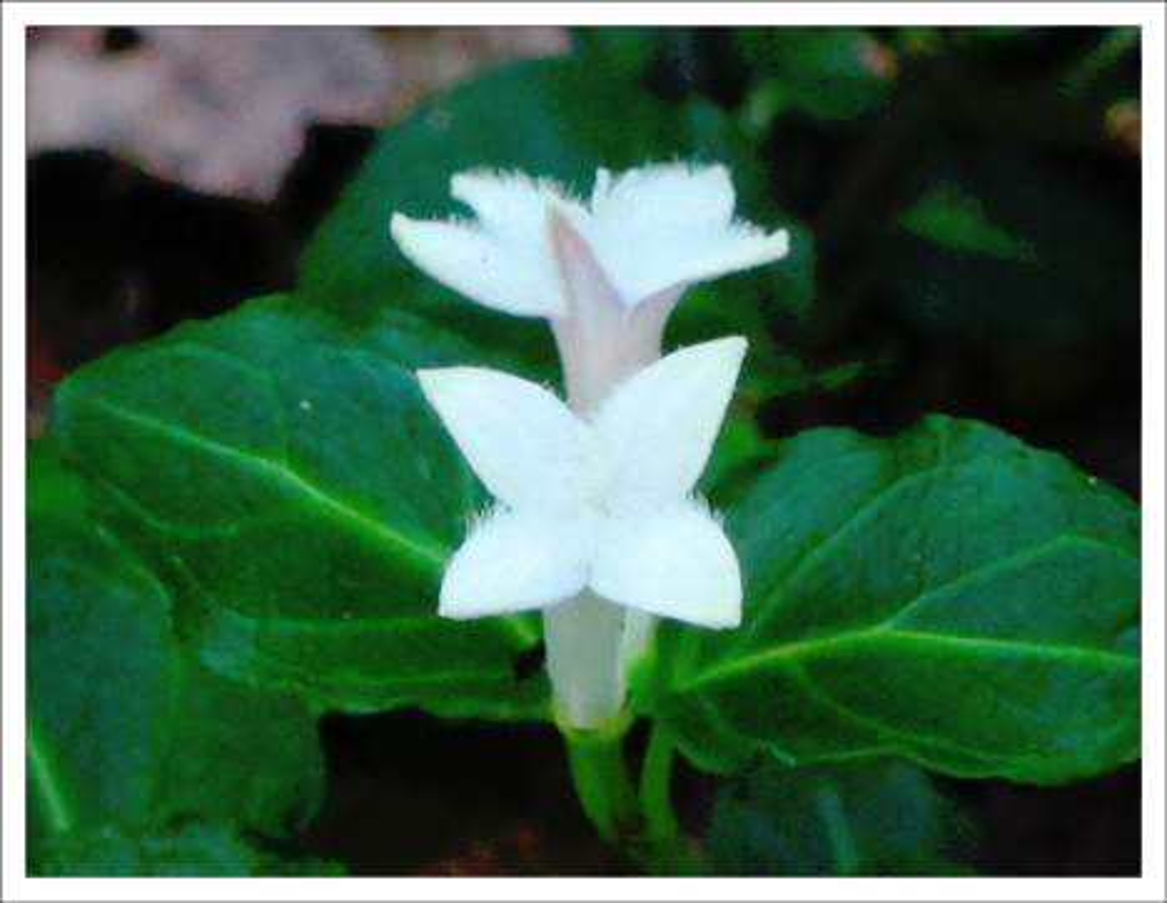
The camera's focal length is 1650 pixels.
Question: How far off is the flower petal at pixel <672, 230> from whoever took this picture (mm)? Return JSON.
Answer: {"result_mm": 56}

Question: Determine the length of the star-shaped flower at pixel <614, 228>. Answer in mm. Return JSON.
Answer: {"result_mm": 13}

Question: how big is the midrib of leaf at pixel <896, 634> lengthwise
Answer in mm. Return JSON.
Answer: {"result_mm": 16}

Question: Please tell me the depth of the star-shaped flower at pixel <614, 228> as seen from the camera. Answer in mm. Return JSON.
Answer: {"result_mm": 54}

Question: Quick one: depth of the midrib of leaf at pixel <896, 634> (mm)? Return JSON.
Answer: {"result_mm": 57}

